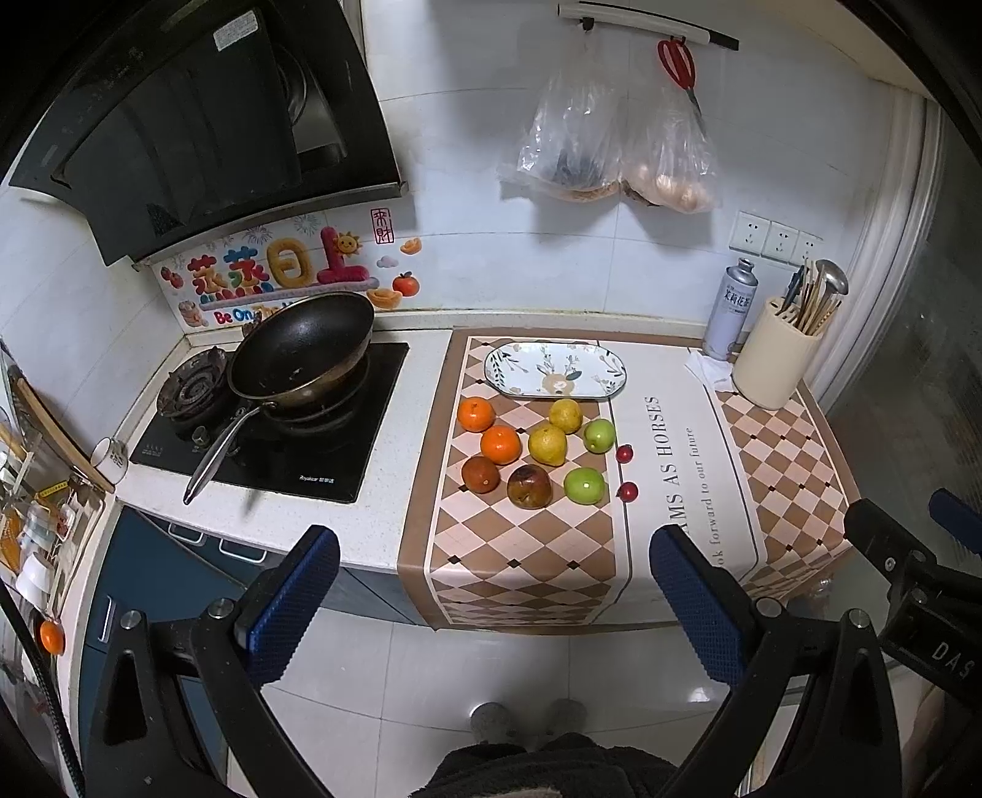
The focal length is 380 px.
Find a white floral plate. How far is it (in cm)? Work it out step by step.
Pixel: (526, 369)
Edges: (484, 369), (625, 370)
Apparent size = √((625 − 484)² + (370 − 369)²) = 141 px
Physical size ≈ 28.2 cm
Depth = focal length × physical size / apparent size = 380 × 28.2 / 141 = 76.0 cm
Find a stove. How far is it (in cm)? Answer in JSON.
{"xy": [315, 453], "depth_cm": 63.2}
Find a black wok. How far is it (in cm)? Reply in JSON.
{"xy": [301, 353], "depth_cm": 72.2}
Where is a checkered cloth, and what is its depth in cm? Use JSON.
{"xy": [502, 563], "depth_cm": 49.9}
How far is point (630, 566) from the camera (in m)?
0.484
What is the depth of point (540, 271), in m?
0.753
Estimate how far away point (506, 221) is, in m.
0.673
